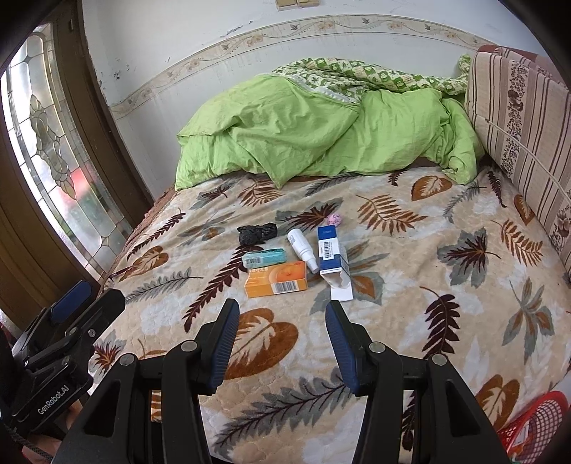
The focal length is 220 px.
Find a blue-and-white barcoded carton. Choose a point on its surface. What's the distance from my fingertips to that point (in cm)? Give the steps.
Where the fingertips would meet: pixel (283, 306), depth ≈ 12.9 cm
Blue-and-white barcoded carton: pixel (334, 266), depth ≈ 33.2 cm
Forward = object depth - fingertip depth = 33.2 - 12.9 = 20.3 cm
Right of the fingertips ≈ 8.1 cm
Down from the fingertips ≈ -0.4 cm
Total distance = √(forward² + right² + down²) = √(20.3² + 8.1² + (-0.4)²) = 21.9 cm
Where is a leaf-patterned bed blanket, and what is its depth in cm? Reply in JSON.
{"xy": [456, 271], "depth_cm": 28.4}
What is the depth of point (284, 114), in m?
0.541
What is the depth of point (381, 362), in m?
0.068
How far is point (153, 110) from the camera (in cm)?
81.4
